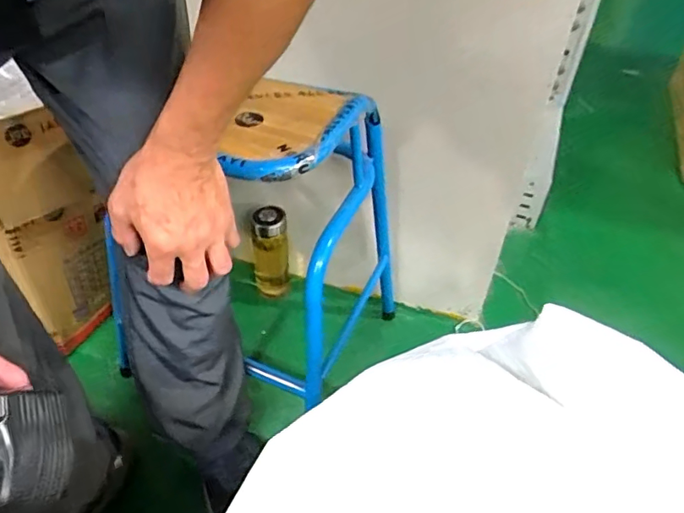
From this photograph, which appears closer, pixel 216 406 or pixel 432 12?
pixel 216 406

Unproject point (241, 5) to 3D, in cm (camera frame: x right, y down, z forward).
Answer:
(-6.9, -17.0, 34.8)

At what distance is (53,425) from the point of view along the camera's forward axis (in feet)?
1.326

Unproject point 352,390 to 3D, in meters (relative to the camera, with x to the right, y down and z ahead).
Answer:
(0.008, 0.131, 0.519)

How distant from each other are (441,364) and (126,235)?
310mm

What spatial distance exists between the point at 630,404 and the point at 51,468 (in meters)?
0.476

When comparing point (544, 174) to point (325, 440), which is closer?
point (325, 440)

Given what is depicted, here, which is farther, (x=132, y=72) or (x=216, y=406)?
(x=216, y=406)

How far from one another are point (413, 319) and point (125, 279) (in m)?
0.632

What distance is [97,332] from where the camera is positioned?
0.971 m

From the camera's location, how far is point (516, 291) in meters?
1.123

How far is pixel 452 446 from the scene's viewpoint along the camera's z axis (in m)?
0.488

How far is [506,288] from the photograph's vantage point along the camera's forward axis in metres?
1.142

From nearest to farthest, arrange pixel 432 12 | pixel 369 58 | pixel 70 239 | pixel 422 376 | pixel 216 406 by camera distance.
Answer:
pixel 422 376
pixel 216 406
pixel 70 239
pixel 432 12
pixel 369 58

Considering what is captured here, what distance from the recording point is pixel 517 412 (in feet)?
1.528

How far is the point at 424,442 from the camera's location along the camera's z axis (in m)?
0.495

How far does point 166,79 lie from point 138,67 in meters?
0.029

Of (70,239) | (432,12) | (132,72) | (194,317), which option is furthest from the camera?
(432,12)

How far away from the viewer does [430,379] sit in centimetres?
49.8

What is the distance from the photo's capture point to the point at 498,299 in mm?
1166

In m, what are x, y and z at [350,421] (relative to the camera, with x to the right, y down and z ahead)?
(0.006, 0.158, 0.510)

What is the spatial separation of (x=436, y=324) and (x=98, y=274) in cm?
65.4

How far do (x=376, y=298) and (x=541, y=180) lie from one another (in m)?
0.465
